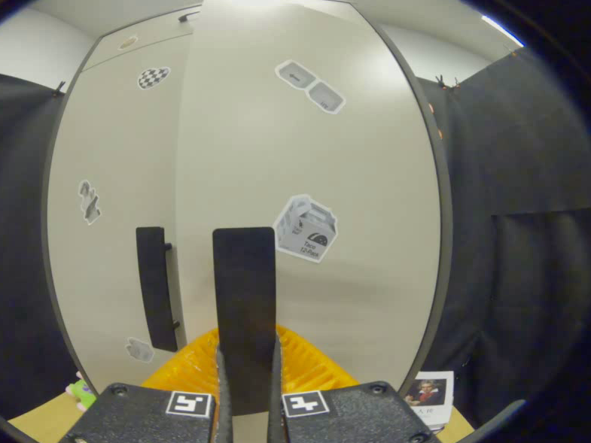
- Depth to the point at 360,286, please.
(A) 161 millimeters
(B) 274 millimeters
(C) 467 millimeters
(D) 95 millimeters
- (A)
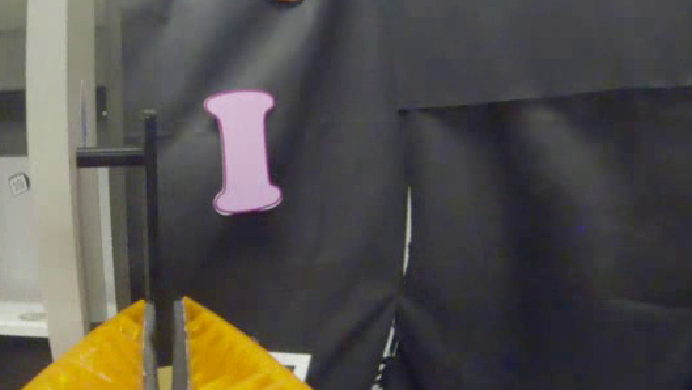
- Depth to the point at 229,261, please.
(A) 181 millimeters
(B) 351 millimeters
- (B)
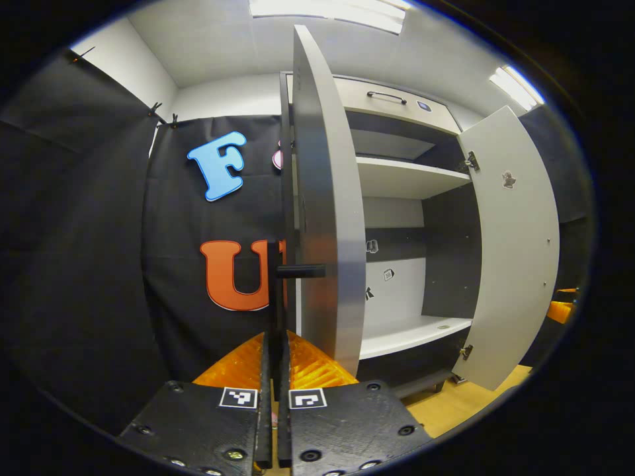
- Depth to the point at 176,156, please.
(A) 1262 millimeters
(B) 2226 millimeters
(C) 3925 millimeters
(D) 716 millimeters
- (D)
